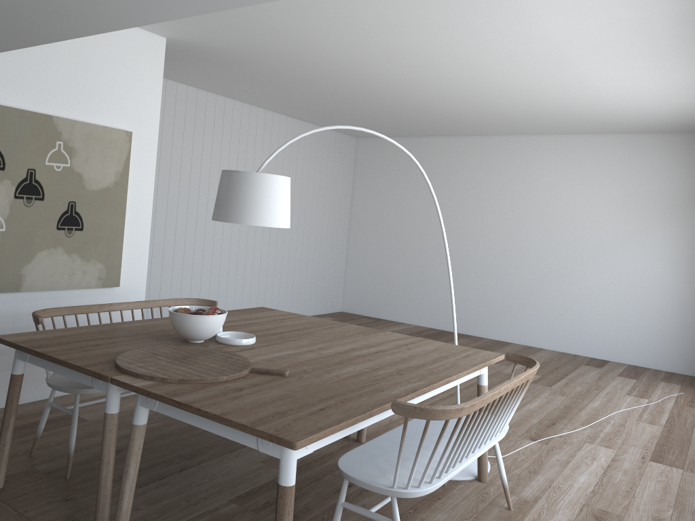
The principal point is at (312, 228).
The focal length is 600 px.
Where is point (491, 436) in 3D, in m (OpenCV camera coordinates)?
(0.86, 1.00, 2.88)

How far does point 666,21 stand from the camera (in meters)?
3.70

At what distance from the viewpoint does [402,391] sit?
254cm

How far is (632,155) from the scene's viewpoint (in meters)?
7.43

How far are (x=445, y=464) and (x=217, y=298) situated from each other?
210 inches

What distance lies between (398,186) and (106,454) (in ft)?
24.0

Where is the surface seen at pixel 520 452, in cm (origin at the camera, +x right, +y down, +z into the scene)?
(141, 151, 404)

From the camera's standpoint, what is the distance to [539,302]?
800 cm

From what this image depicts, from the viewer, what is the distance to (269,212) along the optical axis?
327 centimetres

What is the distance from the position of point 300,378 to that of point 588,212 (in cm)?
627

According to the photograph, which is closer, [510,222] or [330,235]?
[510,222]

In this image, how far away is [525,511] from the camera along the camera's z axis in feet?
10.4

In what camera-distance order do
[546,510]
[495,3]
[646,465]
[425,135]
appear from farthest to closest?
[425,135], [646,465], [495,3], [546,510]

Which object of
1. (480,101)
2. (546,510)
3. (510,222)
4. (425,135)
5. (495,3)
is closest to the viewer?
(546,510)

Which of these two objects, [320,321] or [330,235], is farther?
[330,235]

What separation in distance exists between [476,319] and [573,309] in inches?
51.5

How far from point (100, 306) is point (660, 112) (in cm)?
575

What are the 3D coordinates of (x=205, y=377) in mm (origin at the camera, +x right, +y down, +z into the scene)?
(-433, 607, 2438)

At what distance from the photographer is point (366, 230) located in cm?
958

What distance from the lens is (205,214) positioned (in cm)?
714

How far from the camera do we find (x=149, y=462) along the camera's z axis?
11.1 feet

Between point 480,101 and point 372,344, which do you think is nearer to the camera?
point 372,344

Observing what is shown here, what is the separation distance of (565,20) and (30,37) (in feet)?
10.2
